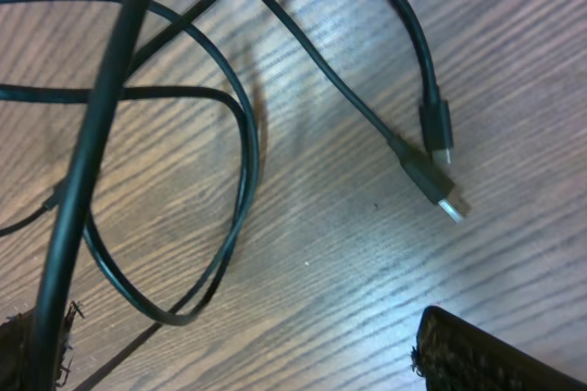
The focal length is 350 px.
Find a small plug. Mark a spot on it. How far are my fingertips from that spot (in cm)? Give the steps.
Where the fingertips would meet: at (247, 323), depth ≈ 9.5 cm
Small plug: at (431, 179), depth ≈ 16.9 cm
Forward = object depth − fingertip depth = 16.9 − 9.5 = 7.4 cm
Right of the fingertips ≈ 8.8 cm
Down from the fingertips ≈ -4.2 cm
Distance = √(forward² + right² + down²) = √(7.4² + 8.8² + (-4.2)²) = 12.2 cm
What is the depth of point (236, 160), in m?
0.200
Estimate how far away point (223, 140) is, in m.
0.198
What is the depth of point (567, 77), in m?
0.150
